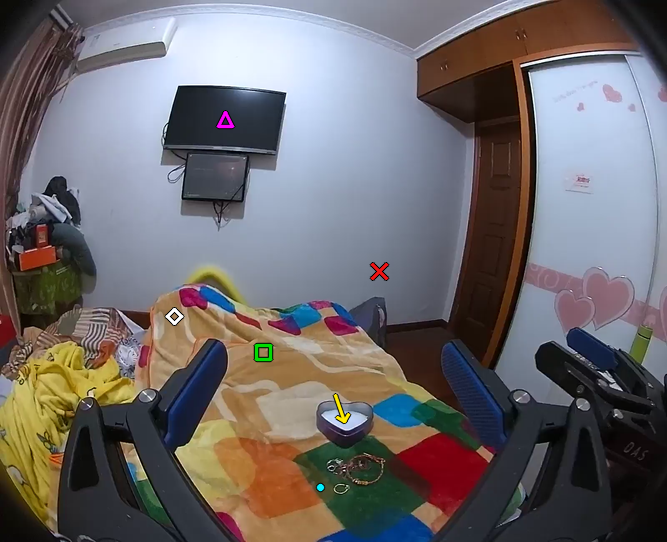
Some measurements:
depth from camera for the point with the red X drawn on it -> approx. 1970mm
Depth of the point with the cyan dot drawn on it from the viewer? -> approx. 253mm
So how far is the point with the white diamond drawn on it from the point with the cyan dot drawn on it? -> approx. 669mm
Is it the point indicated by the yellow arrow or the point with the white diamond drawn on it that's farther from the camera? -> the point with the white diamond drawn on it
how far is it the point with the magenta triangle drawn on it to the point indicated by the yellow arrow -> approx. 1609mm
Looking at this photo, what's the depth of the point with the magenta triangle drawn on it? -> approx. 1264mm
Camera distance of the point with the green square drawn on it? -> approx. 567mm
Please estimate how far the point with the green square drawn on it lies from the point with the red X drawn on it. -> approx. 1505mm
